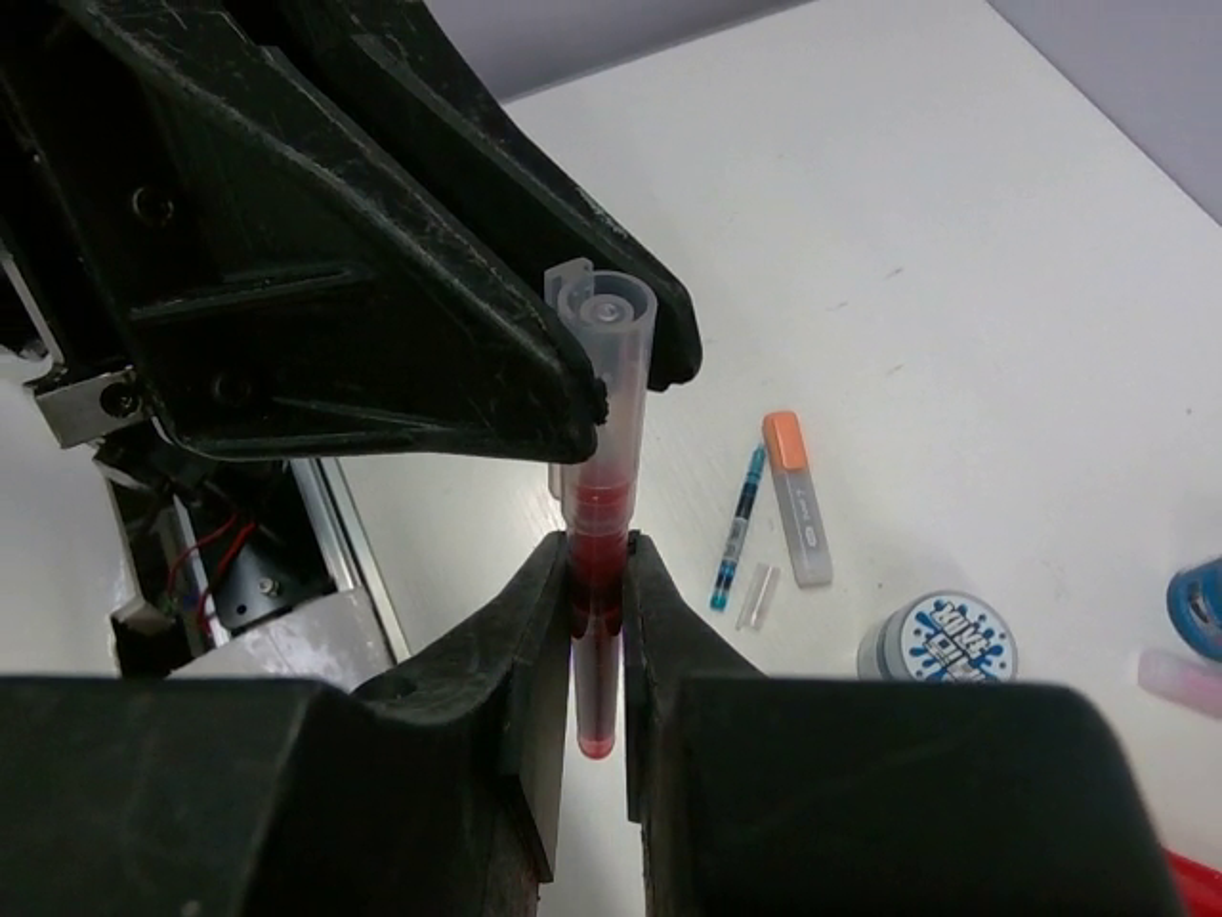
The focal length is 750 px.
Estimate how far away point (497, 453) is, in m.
0.113
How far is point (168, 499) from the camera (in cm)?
46.9
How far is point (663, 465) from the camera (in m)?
0.503
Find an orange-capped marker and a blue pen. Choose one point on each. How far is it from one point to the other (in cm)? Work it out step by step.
Orange-capped marker: pixel (783, 430), depth ≈ 49.7 cm
Blue pen: pixel (745, 507), depth ≈ 48.5 cm
Offset across the image ≈ 5.7 cm
Depth offset = 49.7 - 48.5 = 1.2 cm
Distance = sqrt(offset across the image^2 + depth offset^2) = sqrt(5.7^2 + 1.2^2) = 5.8 cm
